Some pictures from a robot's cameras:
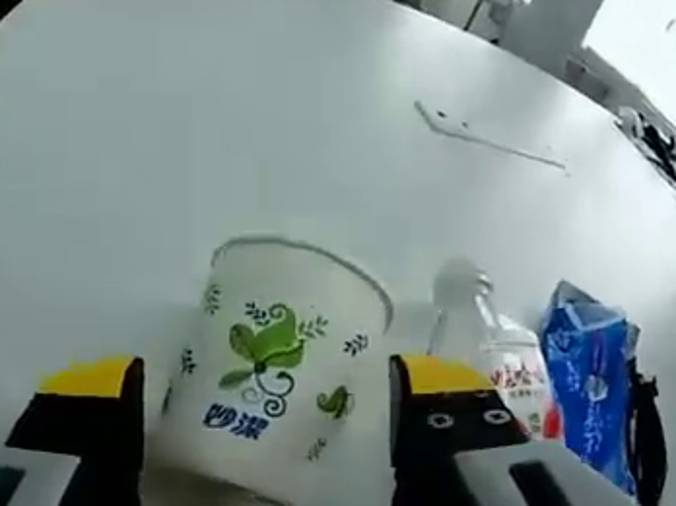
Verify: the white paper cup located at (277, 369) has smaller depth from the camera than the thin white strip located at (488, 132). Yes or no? Yes.
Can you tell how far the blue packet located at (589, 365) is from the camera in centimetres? 22.4 cm.
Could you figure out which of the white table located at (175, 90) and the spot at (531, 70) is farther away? The spot at (531, 70).
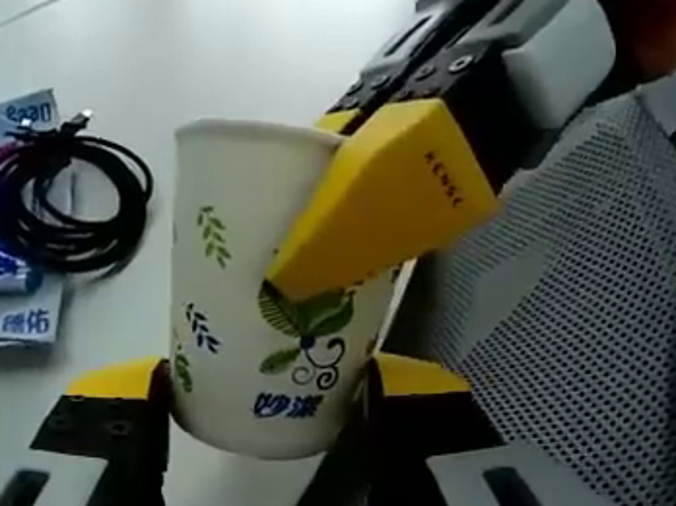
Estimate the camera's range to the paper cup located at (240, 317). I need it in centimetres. 8.7 cm.
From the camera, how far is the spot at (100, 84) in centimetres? 29.9 cm.
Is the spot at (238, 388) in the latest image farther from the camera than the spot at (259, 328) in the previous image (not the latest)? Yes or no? No.
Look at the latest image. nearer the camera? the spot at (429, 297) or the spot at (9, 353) The spot at (9, 353).
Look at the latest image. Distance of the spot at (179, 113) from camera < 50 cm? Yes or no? Yes.
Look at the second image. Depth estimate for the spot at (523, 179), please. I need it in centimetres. 22.3 cm.
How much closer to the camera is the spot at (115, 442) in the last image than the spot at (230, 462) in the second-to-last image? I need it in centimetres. 2.8 cm.
